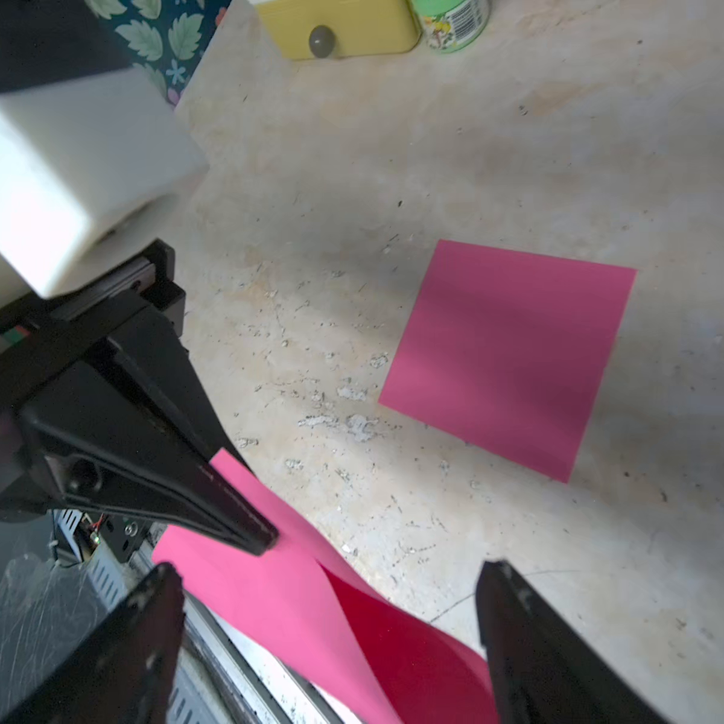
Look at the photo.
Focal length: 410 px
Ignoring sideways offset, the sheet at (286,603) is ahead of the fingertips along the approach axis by 17 mm.
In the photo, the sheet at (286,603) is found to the left of the gripper.
